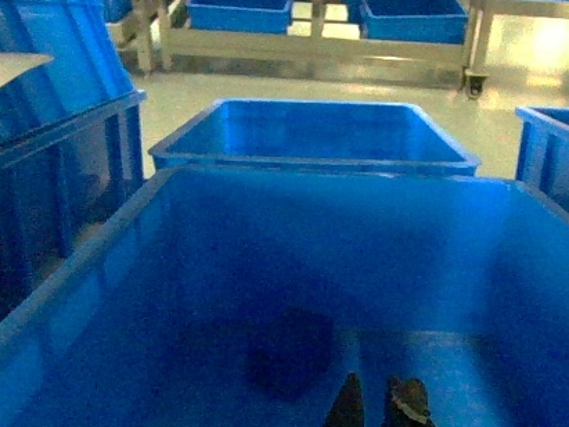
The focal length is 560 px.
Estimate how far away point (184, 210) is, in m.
0.48
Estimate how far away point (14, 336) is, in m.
0.22
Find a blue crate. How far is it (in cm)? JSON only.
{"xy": [260, 133], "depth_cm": 89.9}
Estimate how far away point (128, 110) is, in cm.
82.4
